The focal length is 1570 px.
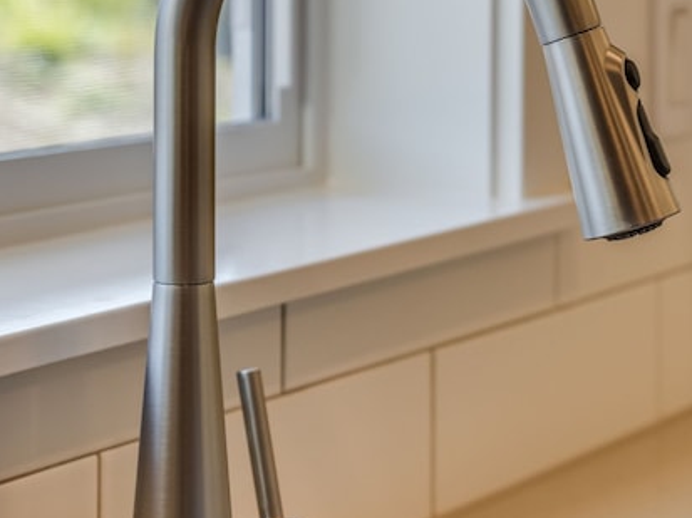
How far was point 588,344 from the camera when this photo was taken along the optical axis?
4.07ft

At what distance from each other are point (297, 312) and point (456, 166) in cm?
24

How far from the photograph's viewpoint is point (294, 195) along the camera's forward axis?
123 centimetres

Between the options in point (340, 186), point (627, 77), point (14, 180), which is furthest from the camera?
point (340, 186)

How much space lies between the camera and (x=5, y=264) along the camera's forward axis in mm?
1000

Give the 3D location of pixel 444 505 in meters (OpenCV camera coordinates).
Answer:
(0.07, 0.18, 1.13)

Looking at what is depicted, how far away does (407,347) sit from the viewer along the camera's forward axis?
1.08m

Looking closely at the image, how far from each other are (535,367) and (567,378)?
1.8 inches

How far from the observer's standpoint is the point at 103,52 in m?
1.12

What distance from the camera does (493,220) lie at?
1.10 m

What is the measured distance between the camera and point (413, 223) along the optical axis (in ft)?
3.58

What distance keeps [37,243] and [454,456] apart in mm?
330

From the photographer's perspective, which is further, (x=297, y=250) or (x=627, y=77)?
(x=297, y=250)

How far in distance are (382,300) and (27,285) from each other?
25 cm

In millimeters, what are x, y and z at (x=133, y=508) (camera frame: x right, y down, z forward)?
(-115, 135, 860)

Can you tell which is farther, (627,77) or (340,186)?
(340,186)

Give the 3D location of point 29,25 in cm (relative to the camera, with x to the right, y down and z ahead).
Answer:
(-21, -16, 107)

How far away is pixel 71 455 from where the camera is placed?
877 millimetres

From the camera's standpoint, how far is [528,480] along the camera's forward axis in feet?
3.91

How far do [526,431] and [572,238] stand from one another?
15cm

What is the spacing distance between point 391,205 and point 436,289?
9 centimetres

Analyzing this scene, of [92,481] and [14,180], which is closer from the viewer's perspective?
[92,481]

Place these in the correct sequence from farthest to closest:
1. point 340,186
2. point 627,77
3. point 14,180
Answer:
point 340,186
point 14,180
point 627,77
